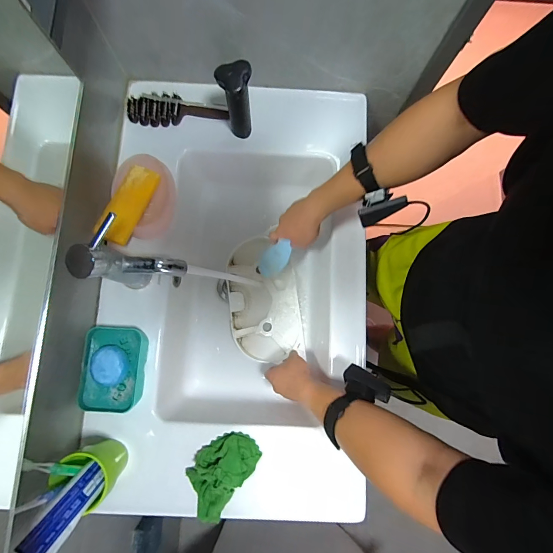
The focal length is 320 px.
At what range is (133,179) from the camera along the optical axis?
57.1cm

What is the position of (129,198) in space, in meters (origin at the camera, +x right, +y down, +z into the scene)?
(-0.250, -0.134, 0.555)

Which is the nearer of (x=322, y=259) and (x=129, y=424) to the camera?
(x=129, y=424)

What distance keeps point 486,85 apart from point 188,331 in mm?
637

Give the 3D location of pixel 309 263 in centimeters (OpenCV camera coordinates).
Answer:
(7.1, -2.8, 69.7)

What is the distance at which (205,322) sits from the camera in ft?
2.358

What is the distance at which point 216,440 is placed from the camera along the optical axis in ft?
1.799

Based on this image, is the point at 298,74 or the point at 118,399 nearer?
the point at 118,399

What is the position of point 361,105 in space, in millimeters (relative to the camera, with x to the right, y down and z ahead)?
(171, -344, 652)

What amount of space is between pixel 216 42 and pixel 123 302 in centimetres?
48.8

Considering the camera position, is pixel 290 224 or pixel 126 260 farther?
pixel 290 224

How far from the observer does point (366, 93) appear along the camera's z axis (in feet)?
2.165

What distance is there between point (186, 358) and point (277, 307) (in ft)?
0.724

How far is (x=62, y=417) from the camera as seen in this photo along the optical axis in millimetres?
520

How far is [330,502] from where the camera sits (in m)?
0.569

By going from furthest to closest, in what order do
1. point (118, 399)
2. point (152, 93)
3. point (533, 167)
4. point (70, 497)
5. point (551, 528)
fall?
point (152, 93) → point (118, 399) → point (70, 497) → point (533, 167) → point (551, 528)

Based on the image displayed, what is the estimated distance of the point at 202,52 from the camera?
1.893 feet

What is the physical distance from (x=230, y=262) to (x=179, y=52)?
39.7 centimetres

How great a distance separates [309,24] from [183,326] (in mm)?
606

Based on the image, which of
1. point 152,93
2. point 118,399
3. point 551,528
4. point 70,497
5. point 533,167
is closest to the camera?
point 551,528

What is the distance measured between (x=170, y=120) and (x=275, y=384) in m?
0.545

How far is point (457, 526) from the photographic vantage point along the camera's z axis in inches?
11.55

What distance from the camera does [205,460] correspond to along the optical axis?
52.8cm
